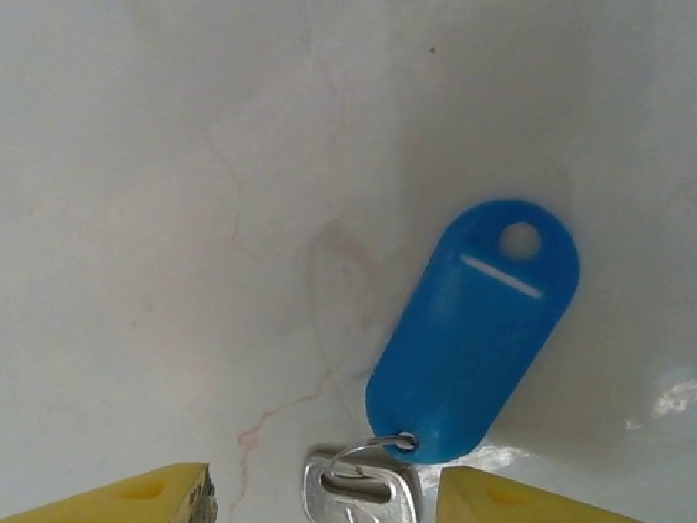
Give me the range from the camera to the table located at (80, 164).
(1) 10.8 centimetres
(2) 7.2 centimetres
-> (1)
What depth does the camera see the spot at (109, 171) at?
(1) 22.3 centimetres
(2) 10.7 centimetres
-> (2)
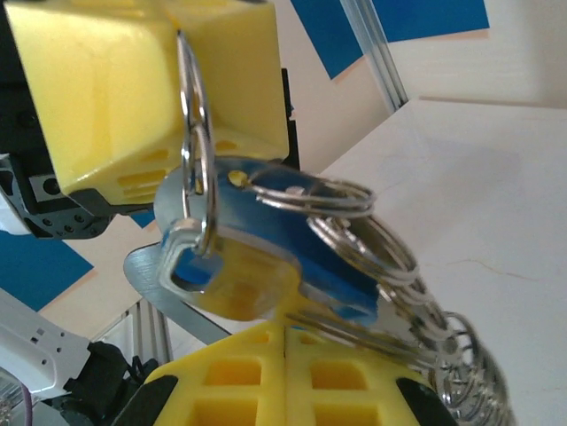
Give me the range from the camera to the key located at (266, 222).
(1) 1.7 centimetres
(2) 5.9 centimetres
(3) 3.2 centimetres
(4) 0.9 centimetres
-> (2)
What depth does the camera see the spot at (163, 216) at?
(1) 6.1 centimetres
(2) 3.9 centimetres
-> (1)
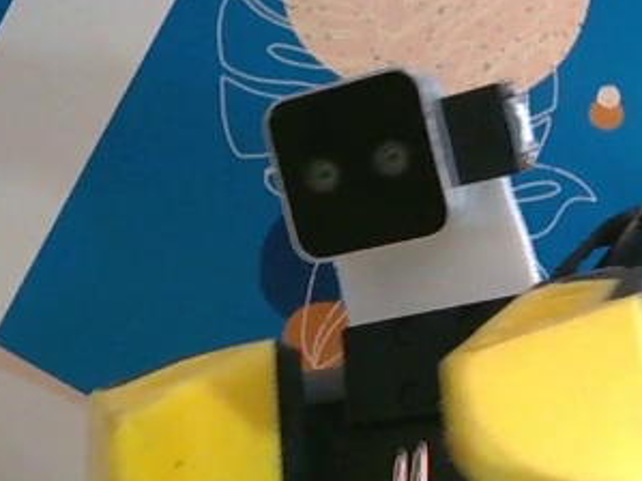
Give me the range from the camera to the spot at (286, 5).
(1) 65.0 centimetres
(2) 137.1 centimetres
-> (1)
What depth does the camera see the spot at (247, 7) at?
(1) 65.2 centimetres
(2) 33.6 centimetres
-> (1)
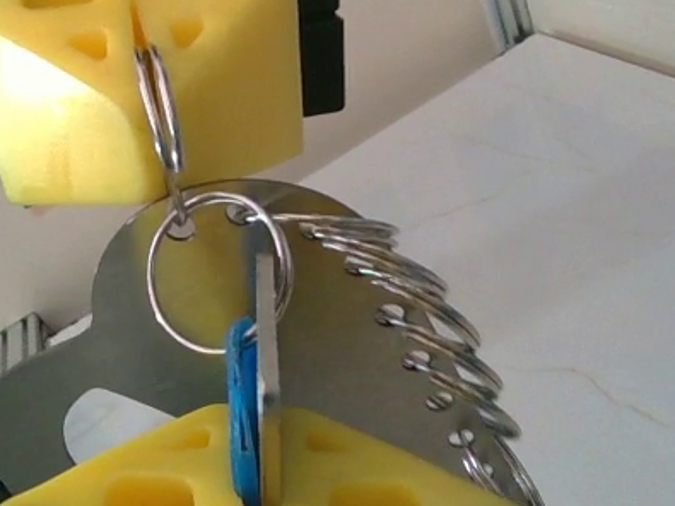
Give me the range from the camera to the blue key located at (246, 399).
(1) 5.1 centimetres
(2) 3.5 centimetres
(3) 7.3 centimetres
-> (3)
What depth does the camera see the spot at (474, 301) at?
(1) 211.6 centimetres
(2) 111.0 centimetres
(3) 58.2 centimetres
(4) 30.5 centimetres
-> (3)
